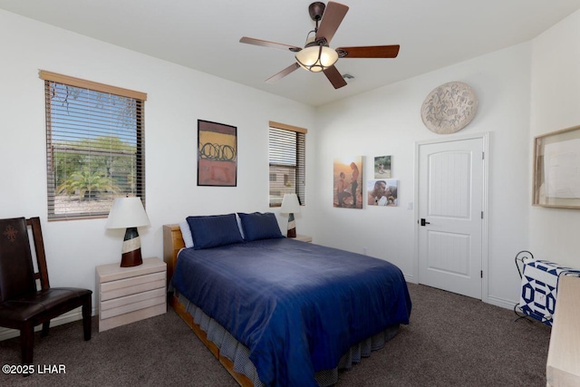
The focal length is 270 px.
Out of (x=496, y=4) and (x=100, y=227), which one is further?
(x=100, y=227)

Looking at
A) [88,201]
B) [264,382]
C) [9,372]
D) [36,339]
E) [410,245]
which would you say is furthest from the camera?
[410,245]

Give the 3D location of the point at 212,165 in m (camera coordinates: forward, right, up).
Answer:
(3.85, -1.09, 0.40)

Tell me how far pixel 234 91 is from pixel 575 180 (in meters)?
4.00

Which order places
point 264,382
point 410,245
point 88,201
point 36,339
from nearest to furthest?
point 264,382
point 36,339
point 88,201
point 410,245

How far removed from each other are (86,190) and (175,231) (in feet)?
3.29

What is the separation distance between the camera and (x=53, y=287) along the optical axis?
2600 mm

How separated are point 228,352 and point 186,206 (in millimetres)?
2111

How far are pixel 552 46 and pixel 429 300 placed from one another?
9.65 ft

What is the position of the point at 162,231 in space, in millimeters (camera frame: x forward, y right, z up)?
(3408, -1592, -476)

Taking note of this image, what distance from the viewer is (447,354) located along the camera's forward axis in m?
2.23

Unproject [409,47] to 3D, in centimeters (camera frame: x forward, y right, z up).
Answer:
(305, 133, 163)

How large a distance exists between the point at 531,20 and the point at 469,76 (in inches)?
32.0

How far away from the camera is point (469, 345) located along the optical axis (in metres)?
2.36

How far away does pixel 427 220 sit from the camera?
3768 millimetres

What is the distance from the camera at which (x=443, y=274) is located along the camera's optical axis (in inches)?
143

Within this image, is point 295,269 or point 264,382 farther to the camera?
point 295,269

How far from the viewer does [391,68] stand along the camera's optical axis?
355 centimetres

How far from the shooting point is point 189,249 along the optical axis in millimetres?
3062

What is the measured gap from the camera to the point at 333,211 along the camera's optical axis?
488 centimetres

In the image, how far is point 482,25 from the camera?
2.65 metres

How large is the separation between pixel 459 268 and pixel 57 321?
14.9 feet

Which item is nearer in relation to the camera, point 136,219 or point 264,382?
point 264,382
